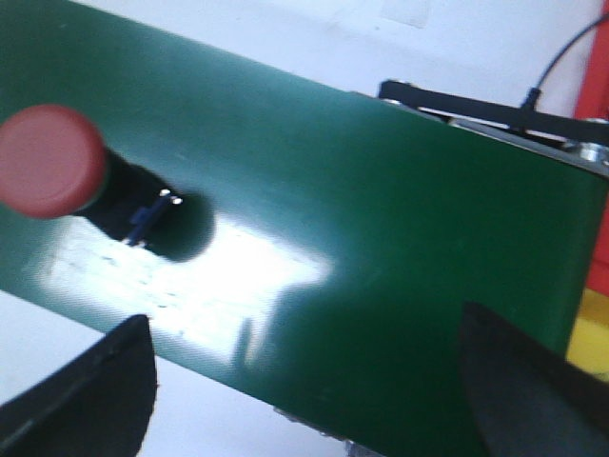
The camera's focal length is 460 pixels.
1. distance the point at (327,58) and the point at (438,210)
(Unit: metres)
about 0.141 metres
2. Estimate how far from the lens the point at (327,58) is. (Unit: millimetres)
about 302 millimetres
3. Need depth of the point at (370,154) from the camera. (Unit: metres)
about 0.221 metres
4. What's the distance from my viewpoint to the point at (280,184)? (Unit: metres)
about 0.222 metres
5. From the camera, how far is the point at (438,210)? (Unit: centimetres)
about 21.6 centimetres
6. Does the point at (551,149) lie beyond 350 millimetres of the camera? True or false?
false
